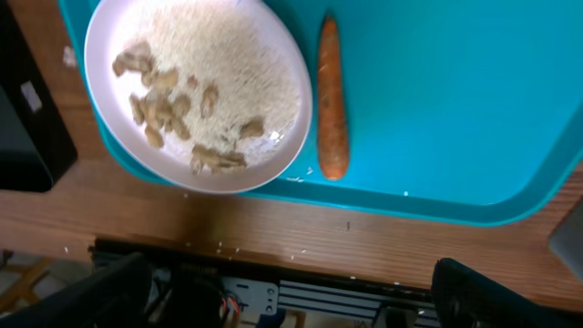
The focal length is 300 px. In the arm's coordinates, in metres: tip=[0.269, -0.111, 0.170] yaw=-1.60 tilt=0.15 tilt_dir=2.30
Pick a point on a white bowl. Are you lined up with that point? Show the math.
White bowl: pixel (102, 46)
Going straight down, the gripper lands at: (314, 101)
Error right in the image ≈ -0.168 m
Error up in the image ≈ 0.034 m
Image right, in the arm's axes = (cos(yaw), sin(yaw)) = (cos(-1.60), sin(-1.60)) = (-0.029, -1.000)
Image up, in the arm's axes = (-sin(yaw), cos(yaw)) = (1.000, -0.029)
Move = error right * image right + error up * image up = -0.168 * (-0.029, -1.000) + 0.034 * (1.000, -0.029) = (0.039, 0.167) m
Goal = tip + move = (0.269, -0.111) + (0.039, 0.167) = (0.308, 0.056) m
Distance to move = sqrt(0.039^2 + 0.167^2) = 0.171 m
Lined up (within 0.02 m)? 0.171 >= 0.02, so no
